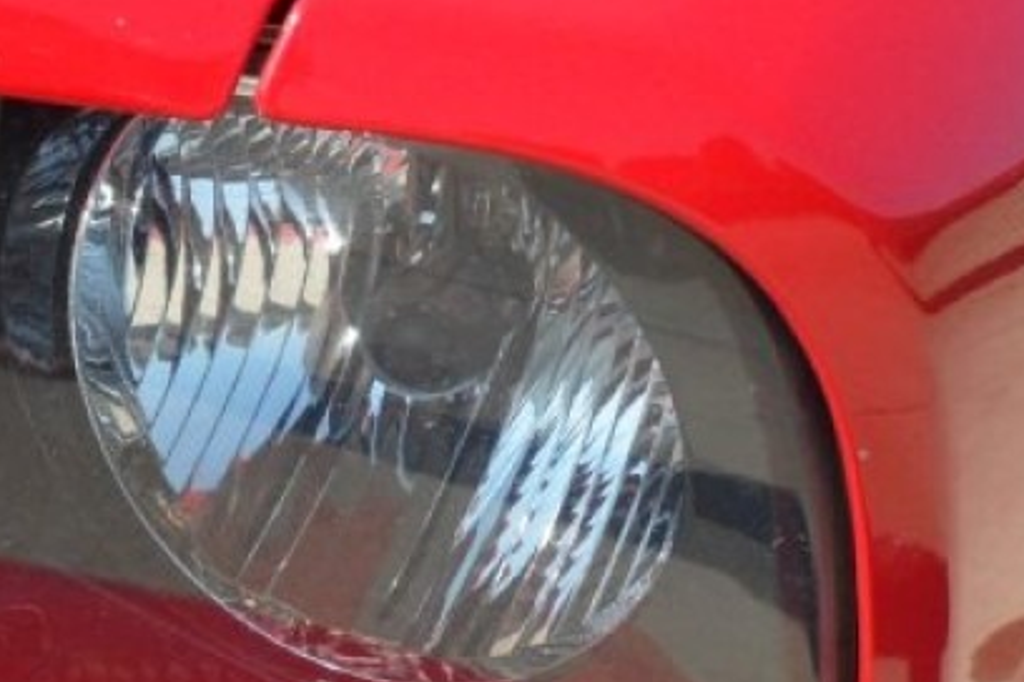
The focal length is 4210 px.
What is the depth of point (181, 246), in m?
1.077
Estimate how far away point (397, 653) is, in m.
1.095
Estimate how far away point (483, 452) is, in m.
1.077
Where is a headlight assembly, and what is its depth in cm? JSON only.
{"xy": [106, 422], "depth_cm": 109.0}
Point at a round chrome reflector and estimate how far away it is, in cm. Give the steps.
Pixel: (370, 394)
Edge pixels: (94, 179), (633, 605)
Size in the image = √((633 − 94)² + (605 − 179)²) = 687 px
Real size ≈ 17.6 cm
Depth = focal length × real size ÷ size in the image = 4210 × 17.6 ÷ 687 = 107.9 cm
